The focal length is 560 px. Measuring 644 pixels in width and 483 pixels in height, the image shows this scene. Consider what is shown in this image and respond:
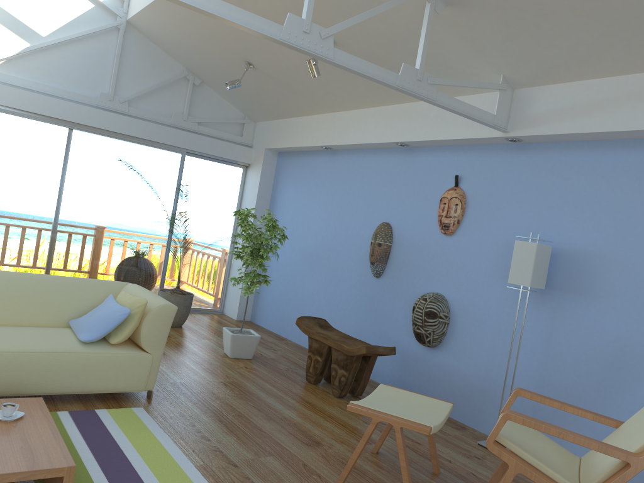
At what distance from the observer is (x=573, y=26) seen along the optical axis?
3.28 meters

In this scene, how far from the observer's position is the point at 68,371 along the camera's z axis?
3.30 meters

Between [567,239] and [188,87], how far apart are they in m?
4.75

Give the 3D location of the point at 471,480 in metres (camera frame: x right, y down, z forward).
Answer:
(0.88, 1.39, 3.26)

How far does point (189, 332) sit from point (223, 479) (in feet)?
10.8

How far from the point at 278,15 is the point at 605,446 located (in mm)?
3924

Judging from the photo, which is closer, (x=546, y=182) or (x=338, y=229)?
(x=546, y=182)

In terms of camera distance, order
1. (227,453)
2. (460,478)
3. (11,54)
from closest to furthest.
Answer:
(227,453), (460,478), (11,54)

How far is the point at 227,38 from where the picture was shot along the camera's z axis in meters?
5.50

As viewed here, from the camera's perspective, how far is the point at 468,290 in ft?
14.6

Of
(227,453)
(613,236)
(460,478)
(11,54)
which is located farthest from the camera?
(11,54)

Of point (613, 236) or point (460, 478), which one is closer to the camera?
point (460, 478)

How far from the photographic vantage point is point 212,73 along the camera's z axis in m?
6.48

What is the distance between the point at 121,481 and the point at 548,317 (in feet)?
9.43

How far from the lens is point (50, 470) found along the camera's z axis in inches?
84.4

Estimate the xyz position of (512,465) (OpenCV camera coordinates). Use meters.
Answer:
(0.87, 1.02, 2.55)

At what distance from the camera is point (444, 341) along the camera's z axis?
4573 millimetres

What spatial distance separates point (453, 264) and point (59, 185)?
4.27m

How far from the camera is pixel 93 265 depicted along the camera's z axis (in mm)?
6342

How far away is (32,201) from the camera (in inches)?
233

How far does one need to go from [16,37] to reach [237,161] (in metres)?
2.73

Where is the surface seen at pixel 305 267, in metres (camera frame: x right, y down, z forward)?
(-0.19, 0.30, 6.33)
